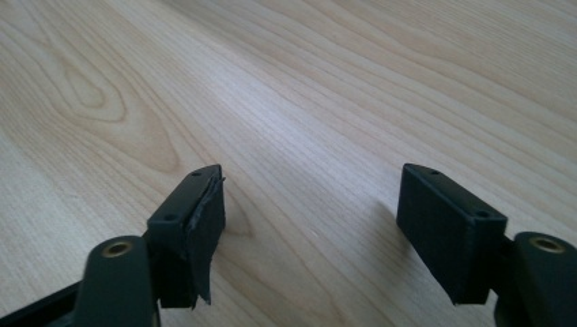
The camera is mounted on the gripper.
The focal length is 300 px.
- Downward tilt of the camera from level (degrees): 63 deg
